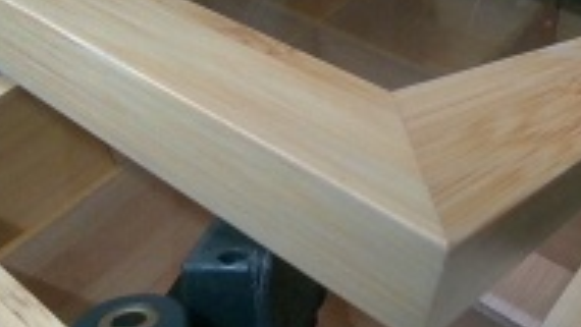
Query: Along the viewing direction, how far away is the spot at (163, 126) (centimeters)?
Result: 9.1
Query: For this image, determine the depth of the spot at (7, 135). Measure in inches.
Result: 10.7
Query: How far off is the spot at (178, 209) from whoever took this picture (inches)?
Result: 9.8
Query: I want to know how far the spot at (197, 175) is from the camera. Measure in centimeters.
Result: 8.9
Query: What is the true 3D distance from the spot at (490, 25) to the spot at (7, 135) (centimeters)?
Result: 19.7
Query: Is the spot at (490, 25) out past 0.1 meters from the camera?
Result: yes
